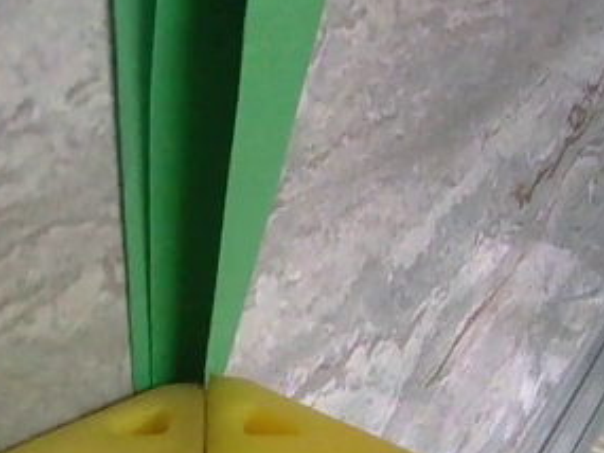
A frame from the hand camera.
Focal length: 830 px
Input: how far away is the spot at pixel (246, 130) from the camera in this shot
Report lengths in mm. Return JSON.
Output: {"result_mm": 87}
Input: Check which of the spot at pixel (600, 223) and the spot at pixel (217, 399) is farther from the camera. Return JSON.
Output: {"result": "spot at pixel (600, 223)"}
Input: Pick the farther one: the spot at pixel (102, 432) or the spot at pixel (302, 172). Return JSON.
Output: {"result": "spot at pixel (302, 172)"}
Input: Could you estimate how far the spot at pixel (168, 223) is from the camera? Report lengths in mm. Return JSON.
Output: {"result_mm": 83}
Input: is the spot at pixel (223, 382) closer than 70mm to the camera
Return JSON.
Output: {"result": false}
